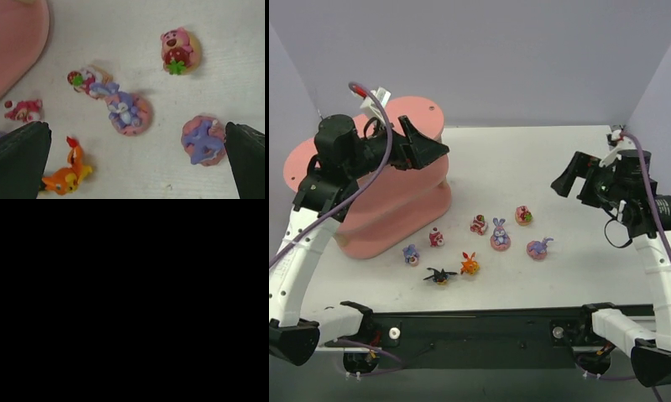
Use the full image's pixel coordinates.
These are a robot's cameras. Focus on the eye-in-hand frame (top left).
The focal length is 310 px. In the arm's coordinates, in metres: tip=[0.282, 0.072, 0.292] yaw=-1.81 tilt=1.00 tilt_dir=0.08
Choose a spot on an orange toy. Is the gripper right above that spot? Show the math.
Orange toy: pixel (67, 174)
Spot straight below the gripper: (231, 93)
Gap right in the picture: about -0.224 m
Gap up in the picture: about -0.120 m
Picture right, in the arm's axes = (cos(yaw), sin(yaw)) = (cos(-1.81), sin(-1.81)) = (-0.237, -0.972)
Picture up, in the arm's axes = (-sin(yaw), cos(yaw)) = (0.972, -0.237)
Move = gap right * picture right + gap up * picture up = -0.224 * (-0.237, -0.972) + (-0.120) * (0.972, -0.237) = (-0.064, 0.246) m
New position = tip + move = (0.282, 0.072) + (-0.064, 0.246) = (0.218, 0.318) m
Length of the move = sqrt((-0.064)^2 + 0.246^2) = 0.254 m
Lined up (within 0.02 m)? 0.254 >= 0.02, so no
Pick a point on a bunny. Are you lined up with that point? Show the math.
Bunny: pixel (126, 111)
Spot straight below the gripper: (231, 93)
Gap right in the picture: about -0.139 m
Gap up in the picture: about -0.027 m
Picture right, in the arm's axes = (cos(yaw), sin(yaw)) = (cos(-1.81), sin(-1.81)) = (-0.237, -0.972)
Picture up, in the arm's axes = (-sin(yaw), cos(yaw)) = (0.972, -0.237)
Move = gap right * picture right + gap up * picture up = -0.139 * (-0.237, -0.972) + (-0.027) * (0.972, -0.237) = (0.007, 0.142) m
New position = tip + move = (0.282, 0.072) + (0.007, 0.142) = (0.289, 0.214) m
Length of the move = sqrt(0.007^2 + 0.142^2) = 0.142 m
Lined up (within 0.02 m)? 0.142 >= 0.02, so no
